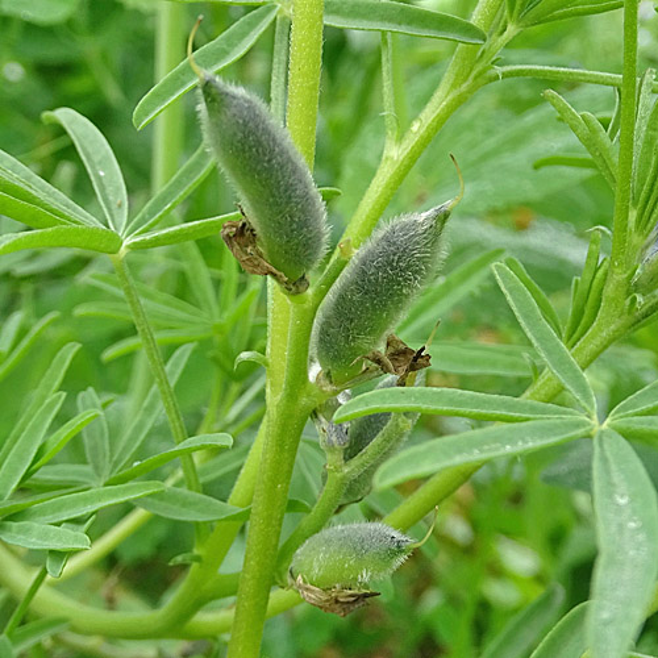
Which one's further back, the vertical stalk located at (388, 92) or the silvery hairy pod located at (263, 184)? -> the vertical stalk
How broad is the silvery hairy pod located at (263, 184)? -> 11mm
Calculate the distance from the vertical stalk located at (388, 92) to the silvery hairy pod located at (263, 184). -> 43mm
